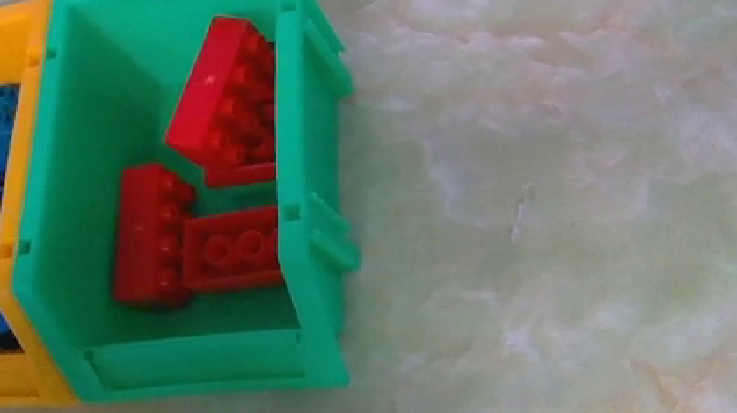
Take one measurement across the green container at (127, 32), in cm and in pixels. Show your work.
True span ≈ 12.8 cm
Edges: (28, 178), (336, 163)
Apparent span = √((336 − 28)² + (178 − 163)²) = 308 px
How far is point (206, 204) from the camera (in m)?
0.343
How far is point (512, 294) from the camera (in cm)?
29.4
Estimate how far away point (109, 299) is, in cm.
30.6
